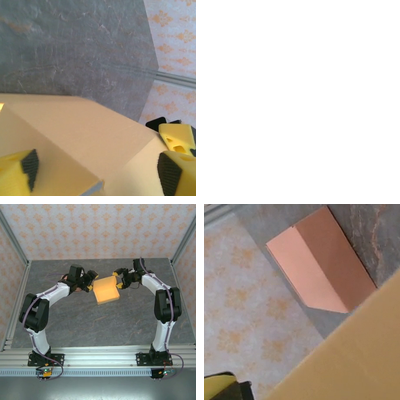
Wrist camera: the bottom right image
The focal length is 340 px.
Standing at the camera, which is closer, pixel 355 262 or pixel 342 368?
pixel 342 368

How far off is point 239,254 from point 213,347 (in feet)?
0.684

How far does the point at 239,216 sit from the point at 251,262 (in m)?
0.119

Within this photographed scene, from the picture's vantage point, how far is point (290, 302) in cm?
81.1

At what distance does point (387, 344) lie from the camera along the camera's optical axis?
3.86 inches

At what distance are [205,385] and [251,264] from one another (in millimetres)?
730

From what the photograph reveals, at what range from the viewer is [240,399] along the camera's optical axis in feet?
0.333

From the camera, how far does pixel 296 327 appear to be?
80.8 centimetres

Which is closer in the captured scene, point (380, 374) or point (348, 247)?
point (380, 374)

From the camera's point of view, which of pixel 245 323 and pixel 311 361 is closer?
pixel 311 361

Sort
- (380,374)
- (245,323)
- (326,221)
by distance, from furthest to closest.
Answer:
(245,323)
(326,221)
(380,374)

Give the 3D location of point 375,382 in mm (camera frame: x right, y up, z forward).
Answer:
(21, -22, 96)

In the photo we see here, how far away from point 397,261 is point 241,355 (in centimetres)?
56.6

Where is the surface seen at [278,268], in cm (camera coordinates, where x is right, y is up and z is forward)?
(-4.7, 7.0, 72.7)

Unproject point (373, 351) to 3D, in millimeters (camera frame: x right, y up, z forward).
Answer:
(20, -14, 98)

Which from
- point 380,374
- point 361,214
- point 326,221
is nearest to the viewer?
point 380,374

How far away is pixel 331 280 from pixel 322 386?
0.238m

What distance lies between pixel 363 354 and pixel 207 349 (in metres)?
0.715

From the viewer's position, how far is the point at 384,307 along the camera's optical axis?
10.0cm

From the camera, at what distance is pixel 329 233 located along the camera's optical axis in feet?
1.074

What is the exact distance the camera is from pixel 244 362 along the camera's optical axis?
2.571 ft

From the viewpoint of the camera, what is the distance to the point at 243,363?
783 mm

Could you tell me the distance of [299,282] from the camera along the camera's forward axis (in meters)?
0.430
